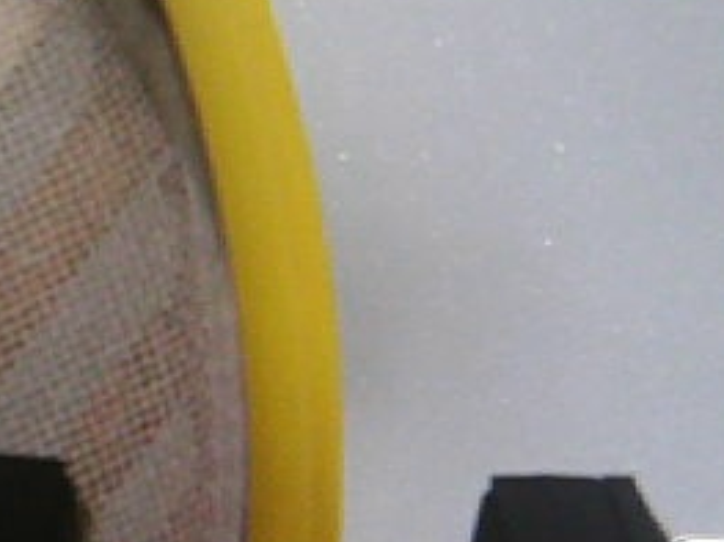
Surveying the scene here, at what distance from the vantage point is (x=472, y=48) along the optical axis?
15.9 cm

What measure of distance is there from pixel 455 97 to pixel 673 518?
5.6cm

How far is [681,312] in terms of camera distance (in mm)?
163

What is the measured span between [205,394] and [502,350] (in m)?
0.042

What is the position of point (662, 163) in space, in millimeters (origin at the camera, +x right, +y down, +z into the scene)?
(35, -13, 162)

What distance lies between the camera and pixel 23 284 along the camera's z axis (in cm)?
13.3

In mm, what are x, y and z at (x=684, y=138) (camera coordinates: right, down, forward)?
(38, -16, 162)

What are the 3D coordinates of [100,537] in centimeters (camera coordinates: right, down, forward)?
(-2.6, 2.7, 13.4)

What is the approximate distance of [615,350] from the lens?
16.3cm

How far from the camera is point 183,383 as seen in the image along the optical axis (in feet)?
0.443

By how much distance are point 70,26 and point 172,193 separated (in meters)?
0.019

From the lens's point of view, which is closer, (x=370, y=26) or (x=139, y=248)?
(x=139, y=248)

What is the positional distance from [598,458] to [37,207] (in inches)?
2.90

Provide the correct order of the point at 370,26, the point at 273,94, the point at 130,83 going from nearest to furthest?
the point at 273,94
the point at 130,83
the point at 370,26

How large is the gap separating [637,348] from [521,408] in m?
0.016

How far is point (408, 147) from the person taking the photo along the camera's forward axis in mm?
159

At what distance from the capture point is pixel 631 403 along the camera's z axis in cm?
16.3

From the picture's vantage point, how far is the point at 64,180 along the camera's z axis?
132 mm

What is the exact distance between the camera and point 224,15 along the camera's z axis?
3.81 inches

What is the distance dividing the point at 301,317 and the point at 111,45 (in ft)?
0.144

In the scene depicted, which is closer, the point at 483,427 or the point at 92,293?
the point at 92,293

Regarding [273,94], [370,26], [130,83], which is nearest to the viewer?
[273,94]

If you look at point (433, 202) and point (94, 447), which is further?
point (433, 202)
